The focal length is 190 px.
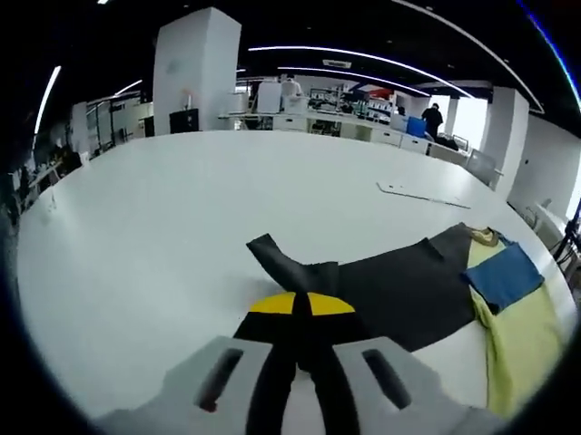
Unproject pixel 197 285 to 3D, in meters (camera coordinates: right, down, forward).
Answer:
(-0.103, 0.074, 0.165)

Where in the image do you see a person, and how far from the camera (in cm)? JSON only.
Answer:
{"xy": [432, 120], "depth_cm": 344.8}

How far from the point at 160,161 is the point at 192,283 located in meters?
0.54

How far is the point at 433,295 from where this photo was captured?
0.16 meters

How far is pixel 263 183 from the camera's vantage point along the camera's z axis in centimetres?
37.5

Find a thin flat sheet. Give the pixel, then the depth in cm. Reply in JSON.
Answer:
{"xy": [422, 196], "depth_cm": 38.5}

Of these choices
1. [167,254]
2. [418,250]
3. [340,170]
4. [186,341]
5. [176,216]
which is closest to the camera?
[186,341]

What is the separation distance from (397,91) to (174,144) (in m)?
7.56

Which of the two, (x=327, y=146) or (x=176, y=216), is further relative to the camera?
(x=327, y=146)

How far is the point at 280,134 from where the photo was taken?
0.83 metres

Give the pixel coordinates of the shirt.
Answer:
[507,317]

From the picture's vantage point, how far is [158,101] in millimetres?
1787

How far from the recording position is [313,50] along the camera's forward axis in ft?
13.48

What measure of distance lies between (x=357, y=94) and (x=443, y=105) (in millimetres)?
3118

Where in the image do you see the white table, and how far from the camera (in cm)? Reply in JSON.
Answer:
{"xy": [182, 208], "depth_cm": 27.7}

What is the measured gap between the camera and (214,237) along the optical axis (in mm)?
229

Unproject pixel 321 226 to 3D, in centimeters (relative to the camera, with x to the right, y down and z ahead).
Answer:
(3.2, 1.8, 26.8)

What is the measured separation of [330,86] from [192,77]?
5.62 m

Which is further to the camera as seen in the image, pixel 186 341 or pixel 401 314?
pixel 401 314

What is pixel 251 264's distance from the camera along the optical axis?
19.9 cm

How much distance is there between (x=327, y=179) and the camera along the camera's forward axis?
41.1 centimetres

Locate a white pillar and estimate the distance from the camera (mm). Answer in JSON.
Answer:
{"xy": [195, 68], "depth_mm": 1617}
